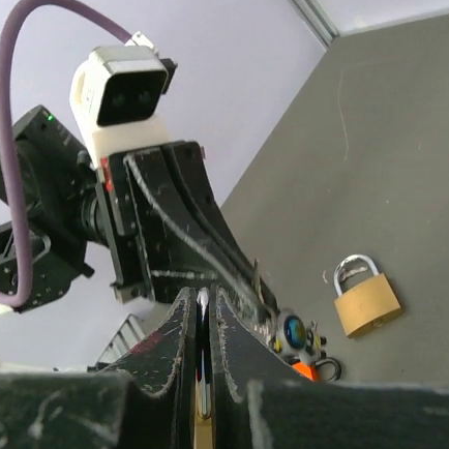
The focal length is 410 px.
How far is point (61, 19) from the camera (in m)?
0.65
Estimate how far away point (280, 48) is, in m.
0.83
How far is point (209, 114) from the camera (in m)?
0.80
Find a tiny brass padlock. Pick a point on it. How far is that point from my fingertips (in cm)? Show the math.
Where the fingertips would meet: pixel (205, 295), depth ≈ 14.9 cm
Tiny brass padlock: pixel (366, 306), depth ≈ 44.0 cm
Ahead = object depth − fingertip depth = 44.0 − 14.9 = 29.1 cm
Right of the fingertips ≈ 16.8 cm
Down from the fingertips ≈ 5.2 cm
Straight-line distance = √(ahead² + right² + down²) = √(29.1² + 16.8² + 5.2²) = 34.0 cm
